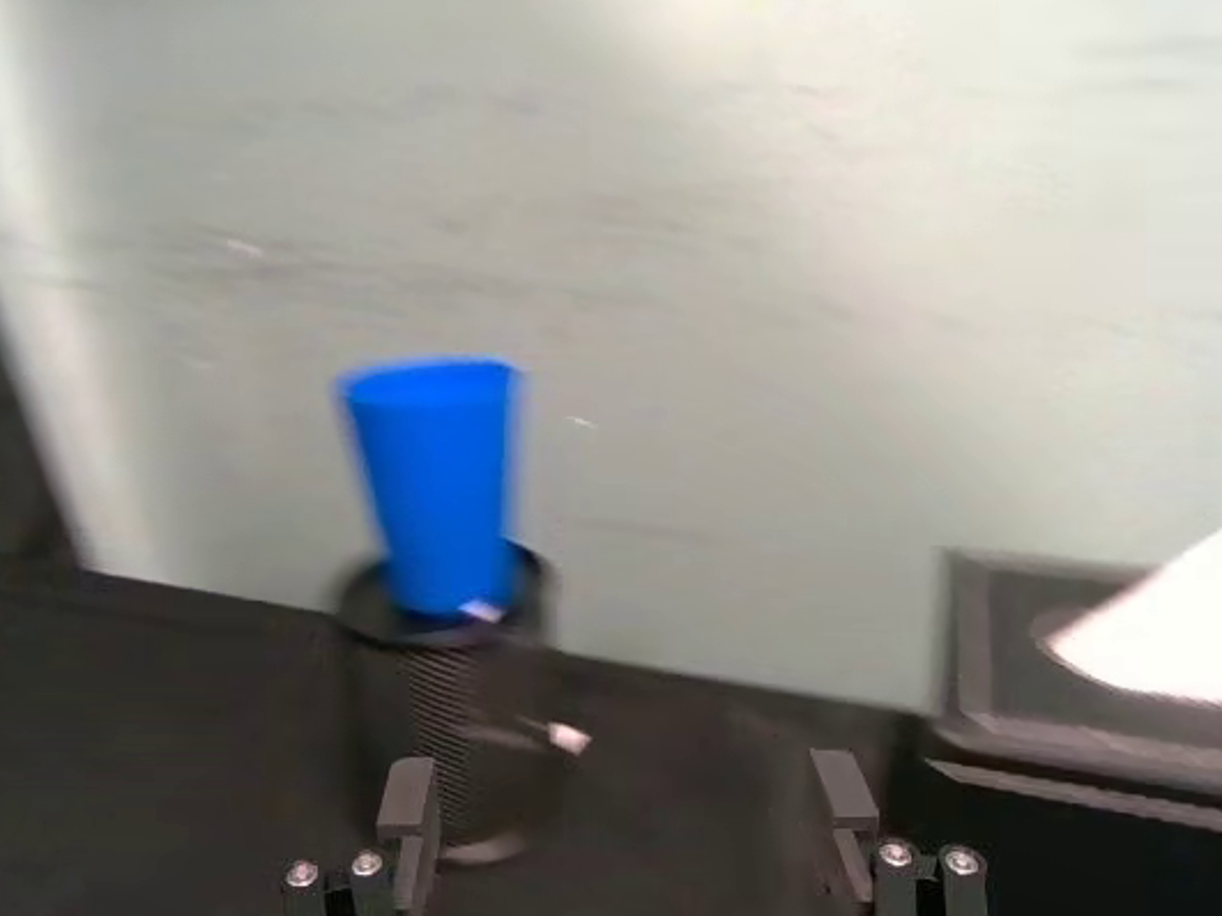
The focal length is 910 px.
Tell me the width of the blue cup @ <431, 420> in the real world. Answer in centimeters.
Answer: Best guess: 4.8 cm.
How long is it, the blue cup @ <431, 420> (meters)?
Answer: 0.095 m, roughly.
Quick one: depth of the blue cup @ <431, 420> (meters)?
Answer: 0.290 m or so.
